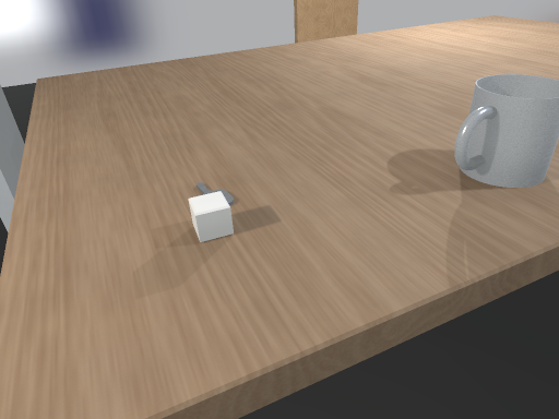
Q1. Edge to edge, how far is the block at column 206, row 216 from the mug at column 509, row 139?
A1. 0.181 m

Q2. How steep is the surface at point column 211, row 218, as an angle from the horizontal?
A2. 90°

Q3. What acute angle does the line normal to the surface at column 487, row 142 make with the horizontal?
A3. 0°

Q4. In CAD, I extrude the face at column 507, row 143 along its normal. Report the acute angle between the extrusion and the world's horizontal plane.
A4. 0°

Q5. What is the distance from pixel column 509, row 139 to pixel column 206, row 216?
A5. 0.240 m

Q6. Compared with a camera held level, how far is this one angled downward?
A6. 32°

